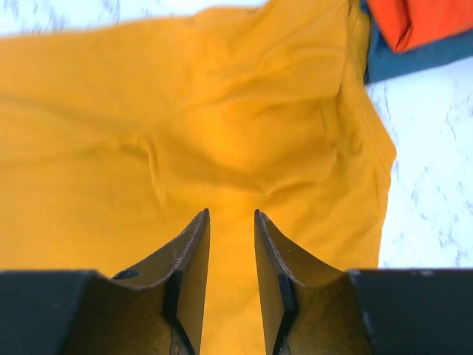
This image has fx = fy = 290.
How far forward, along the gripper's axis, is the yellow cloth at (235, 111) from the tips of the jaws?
The remaining forward travel before the fingers are even with the yellow cloth at (235, 111) is 14.6 centimeters.
